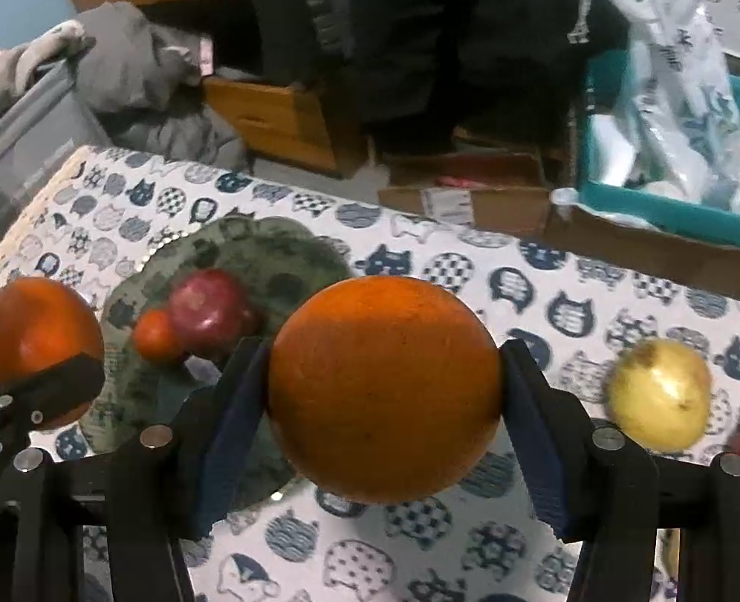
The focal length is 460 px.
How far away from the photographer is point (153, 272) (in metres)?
0.390

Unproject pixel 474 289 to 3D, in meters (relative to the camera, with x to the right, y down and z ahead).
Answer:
(0.075, -0.007, 0.326)

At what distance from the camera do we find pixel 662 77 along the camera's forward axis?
36.8 cm

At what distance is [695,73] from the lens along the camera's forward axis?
37.8 centimetres

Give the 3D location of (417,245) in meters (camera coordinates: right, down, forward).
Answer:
(0.038, -0.044, 0.367)

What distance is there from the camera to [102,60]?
2.123 ft

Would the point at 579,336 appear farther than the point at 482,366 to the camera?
Yes

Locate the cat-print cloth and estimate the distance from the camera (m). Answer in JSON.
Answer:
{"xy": [401, 584], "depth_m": 0.236}

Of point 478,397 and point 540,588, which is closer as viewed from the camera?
point 478,397

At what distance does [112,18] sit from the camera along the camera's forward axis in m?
0.654

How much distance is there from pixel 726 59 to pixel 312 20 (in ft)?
2.024

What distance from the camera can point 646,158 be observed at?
444 millimetres

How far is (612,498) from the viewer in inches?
2.43

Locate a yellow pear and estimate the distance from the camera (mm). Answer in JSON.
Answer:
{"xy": [660, 403], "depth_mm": 225}

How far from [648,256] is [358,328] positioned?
0.465m

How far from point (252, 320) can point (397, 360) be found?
10.30 inches

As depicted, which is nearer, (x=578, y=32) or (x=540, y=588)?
(x=540, y=588)

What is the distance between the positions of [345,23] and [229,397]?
535 mm

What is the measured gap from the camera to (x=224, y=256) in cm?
41.1
